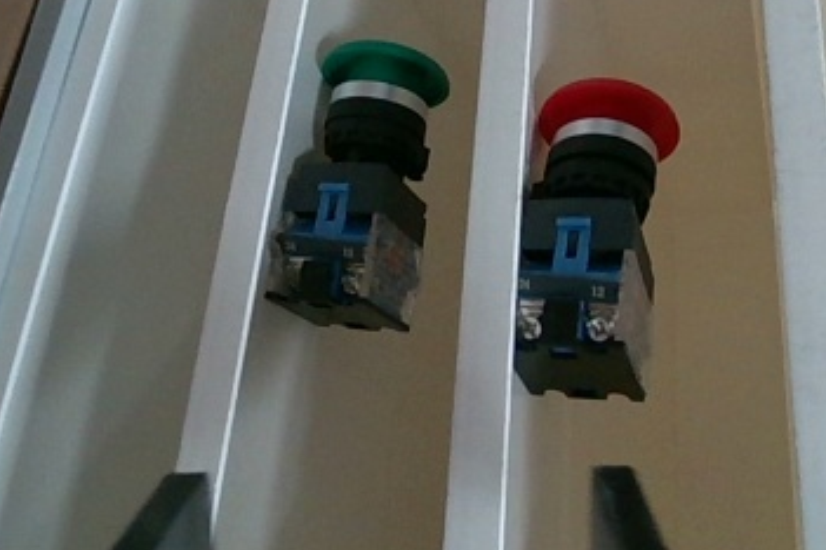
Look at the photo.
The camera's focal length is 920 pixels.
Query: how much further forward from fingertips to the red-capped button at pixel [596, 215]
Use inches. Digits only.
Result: 1.9
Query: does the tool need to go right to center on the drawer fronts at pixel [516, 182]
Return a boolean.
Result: true
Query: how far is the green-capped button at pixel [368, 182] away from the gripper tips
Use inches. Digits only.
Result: 3.8
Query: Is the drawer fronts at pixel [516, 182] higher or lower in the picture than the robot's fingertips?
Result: higher
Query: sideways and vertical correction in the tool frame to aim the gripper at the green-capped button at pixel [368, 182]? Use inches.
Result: left by 0.6, up by 2.0
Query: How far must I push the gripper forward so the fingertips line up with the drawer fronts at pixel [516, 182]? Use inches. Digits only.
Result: 1.9
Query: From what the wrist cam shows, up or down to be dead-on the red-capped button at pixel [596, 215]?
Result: up
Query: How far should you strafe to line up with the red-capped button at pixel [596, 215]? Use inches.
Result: right by 1.6
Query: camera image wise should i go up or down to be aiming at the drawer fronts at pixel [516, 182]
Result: up
